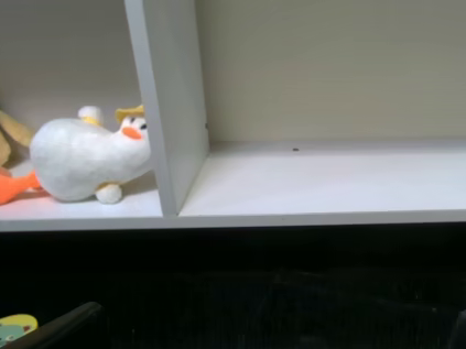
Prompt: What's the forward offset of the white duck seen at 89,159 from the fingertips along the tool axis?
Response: 22.3 centimeters.

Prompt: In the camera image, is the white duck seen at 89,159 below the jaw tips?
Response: No.

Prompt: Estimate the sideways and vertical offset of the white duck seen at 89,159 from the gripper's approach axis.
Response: 17.4 centimeters to the left / 4.4 centimeters down.

